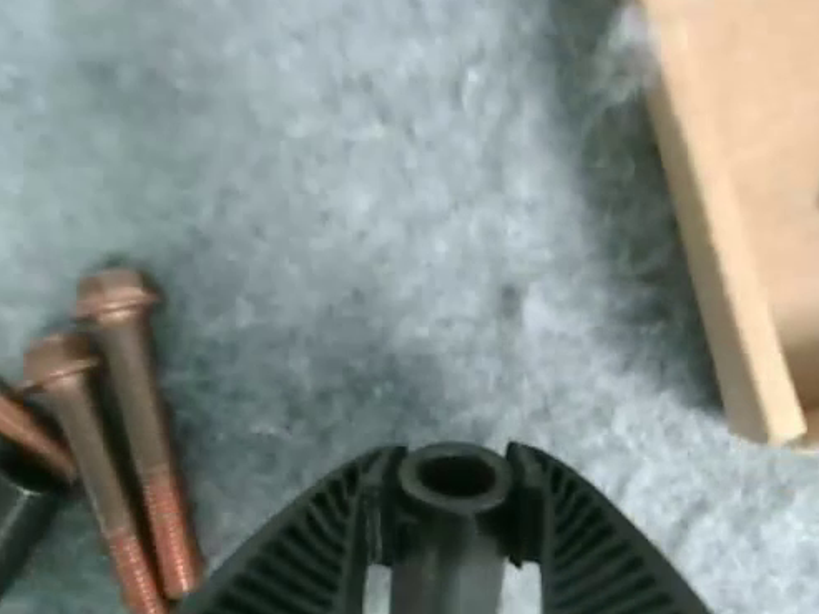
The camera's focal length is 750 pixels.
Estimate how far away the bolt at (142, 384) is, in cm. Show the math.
Actual size: about 6.9 cm
Opposite edges: (105, 270), (202, 567)
Size in the image = sqrt((202 - 105)^2 + (567 - 270)^2) = 312 px
Depth = focal length * actual size / size in the image = 750 * 6.9 / 312 = 16.6 cm
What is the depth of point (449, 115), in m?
0.169
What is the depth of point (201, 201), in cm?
17.6
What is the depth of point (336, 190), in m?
0.171
